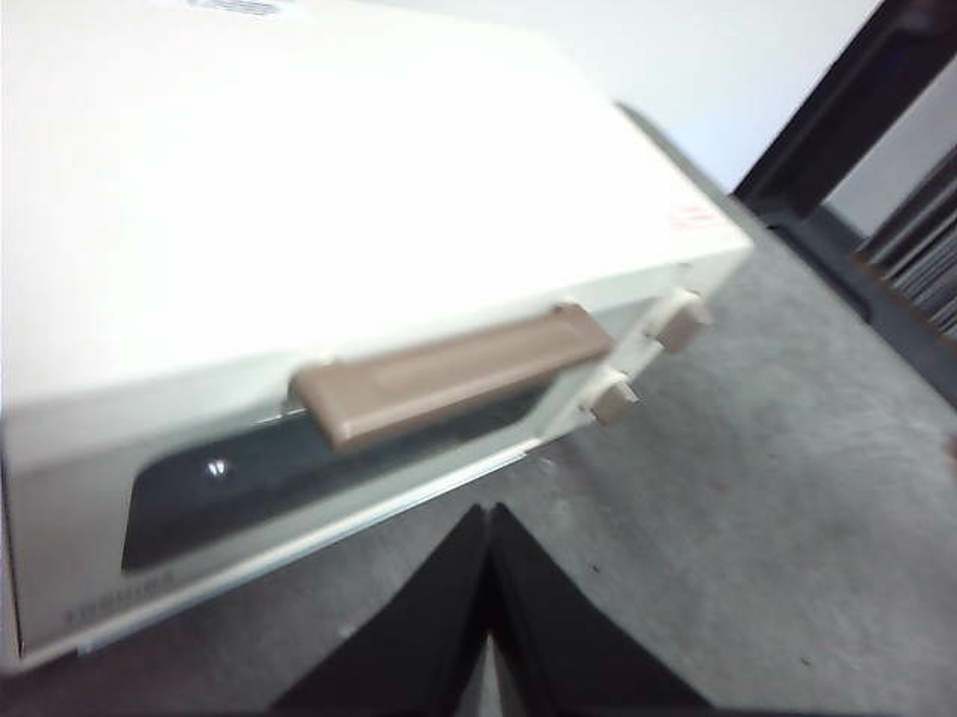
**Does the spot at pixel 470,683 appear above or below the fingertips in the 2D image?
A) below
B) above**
A

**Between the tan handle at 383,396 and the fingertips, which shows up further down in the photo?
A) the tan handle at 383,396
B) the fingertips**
B

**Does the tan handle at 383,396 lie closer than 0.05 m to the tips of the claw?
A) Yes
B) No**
B

